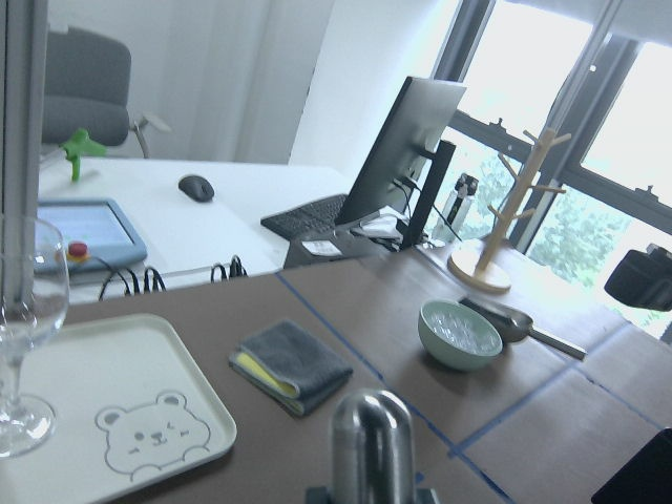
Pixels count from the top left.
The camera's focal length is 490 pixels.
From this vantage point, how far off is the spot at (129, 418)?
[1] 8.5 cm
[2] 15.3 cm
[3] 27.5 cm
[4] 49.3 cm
4
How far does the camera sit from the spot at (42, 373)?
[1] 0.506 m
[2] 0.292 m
1
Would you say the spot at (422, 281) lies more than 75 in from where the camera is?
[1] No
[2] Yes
1
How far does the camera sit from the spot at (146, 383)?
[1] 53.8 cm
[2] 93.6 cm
1
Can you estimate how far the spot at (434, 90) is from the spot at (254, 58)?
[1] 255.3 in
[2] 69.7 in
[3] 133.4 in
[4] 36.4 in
2
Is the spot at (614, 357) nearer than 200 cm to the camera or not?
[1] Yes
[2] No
1
